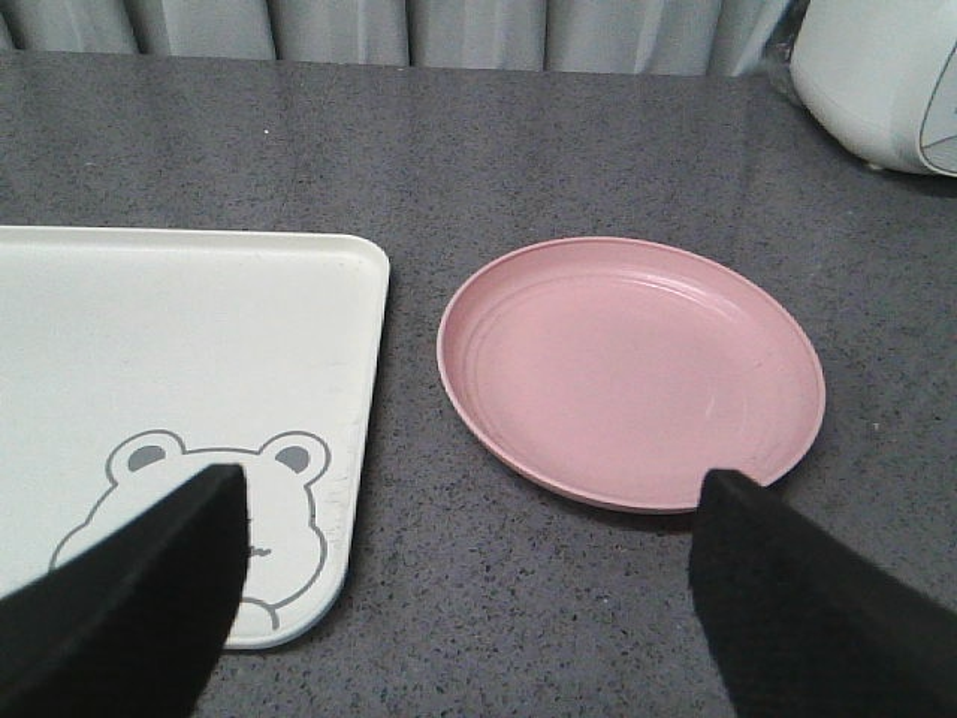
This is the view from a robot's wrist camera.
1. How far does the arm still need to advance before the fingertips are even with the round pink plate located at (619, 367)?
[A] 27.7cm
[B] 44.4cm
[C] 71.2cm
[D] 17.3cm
A
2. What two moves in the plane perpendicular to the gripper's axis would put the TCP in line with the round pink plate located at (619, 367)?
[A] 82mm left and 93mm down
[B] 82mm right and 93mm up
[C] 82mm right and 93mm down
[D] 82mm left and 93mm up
C
